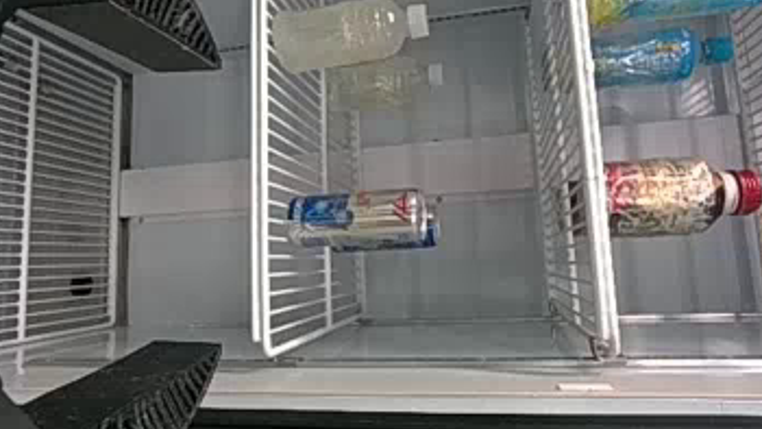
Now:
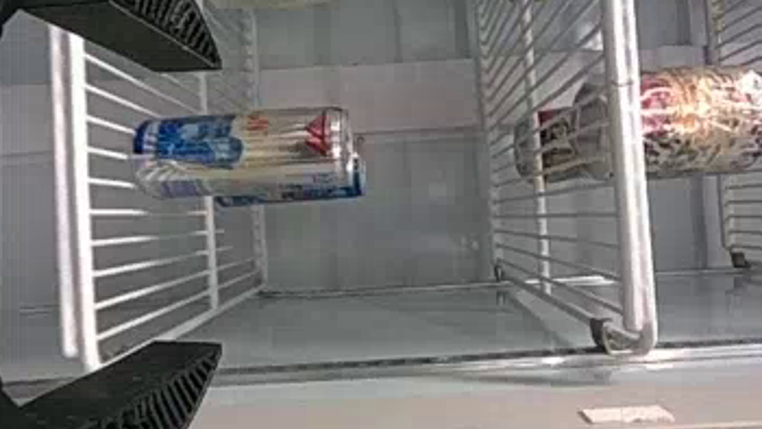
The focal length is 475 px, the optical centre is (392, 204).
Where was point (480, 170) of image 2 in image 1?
[537, 224]
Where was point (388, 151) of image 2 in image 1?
[461, 208]
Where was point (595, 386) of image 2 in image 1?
[578, 376]
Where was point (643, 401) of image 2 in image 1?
[598, 381]
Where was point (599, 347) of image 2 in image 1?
[594, 356]
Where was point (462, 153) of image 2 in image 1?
[522, 209]
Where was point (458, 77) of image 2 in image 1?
[517, 148]
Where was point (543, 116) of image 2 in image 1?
[571, 185]
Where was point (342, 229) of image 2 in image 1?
[424, 271]
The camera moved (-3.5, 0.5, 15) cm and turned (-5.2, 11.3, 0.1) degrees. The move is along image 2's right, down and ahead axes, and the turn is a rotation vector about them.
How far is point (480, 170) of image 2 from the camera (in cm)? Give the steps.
In image 1: (537, 224)
Lens distortion: small
Corrected for the turn = (537, 224) rotated by (5.2, -11.3, -0.1) degrees = (439, 181)
Disparity in x = 439 − 480 = -41 px
Pixels from centre = 439 − 392 = 47 px
Depth = (focal length × move right − pixels from centre × move ahead) / disparity = (475 × (-3.5) − 47 × 15) / (-41) = (-1662.5 − 705) / (-41) = -2367.5 / (-41) = 57.7 cm
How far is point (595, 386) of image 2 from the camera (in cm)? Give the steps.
In image 1: (578, 376)
Lens distortion: small
Corrected for the turn = (578, 376) rotated by (5.2, -11.3, -0.1) degrees = (473, 321)
Disparity in x = 473 − 595 = -122 px
Pixels from centre = 473 − 392 = 81 px
Depth = (focal length × move right − pixels from centre × move ahead) / disparity = (475 × (-3.5) − 81 × 15) / (-122) = (-1662.5 − 1215) / (-122) = -2877.5 / (-122) = 23.6 cm
